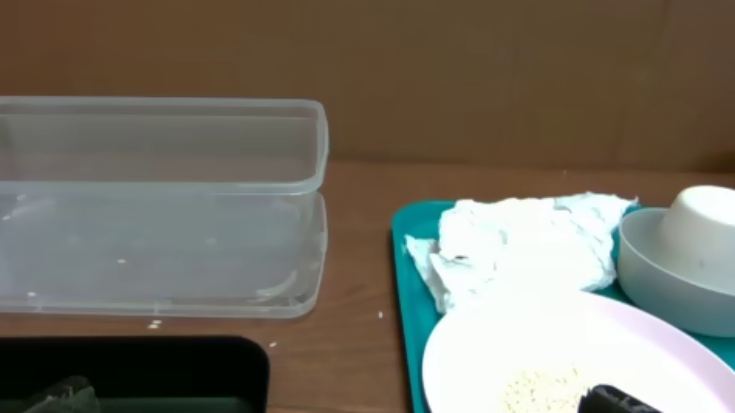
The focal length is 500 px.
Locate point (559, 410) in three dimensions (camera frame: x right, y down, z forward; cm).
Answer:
(11.0, 11.7, 28.8)

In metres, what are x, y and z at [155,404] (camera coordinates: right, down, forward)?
(-0.122, 0.114, 0.279)

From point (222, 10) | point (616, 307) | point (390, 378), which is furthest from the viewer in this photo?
point (222, 10)

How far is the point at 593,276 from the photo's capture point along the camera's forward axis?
388 mm

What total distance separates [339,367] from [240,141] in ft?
0.83

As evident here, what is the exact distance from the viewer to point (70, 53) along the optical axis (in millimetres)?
556

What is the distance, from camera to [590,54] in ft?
1.86

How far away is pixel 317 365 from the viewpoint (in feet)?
1.05

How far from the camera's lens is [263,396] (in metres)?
0.28

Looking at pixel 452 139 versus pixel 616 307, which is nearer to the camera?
pixel 616 307

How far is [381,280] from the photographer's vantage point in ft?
1.33

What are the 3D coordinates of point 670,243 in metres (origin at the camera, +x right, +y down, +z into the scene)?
(0.216, 0.027, 0.367)

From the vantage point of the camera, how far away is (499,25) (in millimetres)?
549

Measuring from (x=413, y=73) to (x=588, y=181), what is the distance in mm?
238

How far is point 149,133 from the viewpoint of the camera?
472mm

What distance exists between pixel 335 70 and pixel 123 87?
248mm

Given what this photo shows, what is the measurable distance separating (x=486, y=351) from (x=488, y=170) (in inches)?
12.90

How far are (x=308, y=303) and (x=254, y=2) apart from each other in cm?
34.1

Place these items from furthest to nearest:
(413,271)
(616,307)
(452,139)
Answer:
1. (452,139)
2. (413,271)
3. (616,307)

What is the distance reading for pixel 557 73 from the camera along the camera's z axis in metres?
0.58

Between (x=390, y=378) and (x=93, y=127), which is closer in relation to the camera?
(x=390, y=378)

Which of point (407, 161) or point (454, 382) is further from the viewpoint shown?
point (407, 161)

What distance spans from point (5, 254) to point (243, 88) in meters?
0.32
